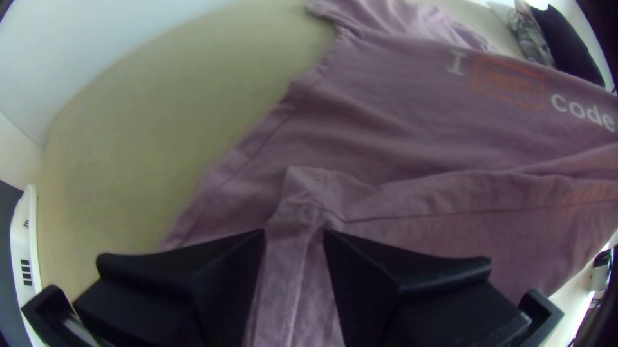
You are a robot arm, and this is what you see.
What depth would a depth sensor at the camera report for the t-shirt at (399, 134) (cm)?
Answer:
15.0 centimetres or so.
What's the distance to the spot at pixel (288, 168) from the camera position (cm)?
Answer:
It's about 14.8 centimetres away.
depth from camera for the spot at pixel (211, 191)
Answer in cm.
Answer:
Around 14.9 centimetres.
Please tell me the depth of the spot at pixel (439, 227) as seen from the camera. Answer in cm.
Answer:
Roughly 11.4 centimetres.
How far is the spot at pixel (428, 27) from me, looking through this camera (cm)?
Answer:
20.6 centimetres from the camera.
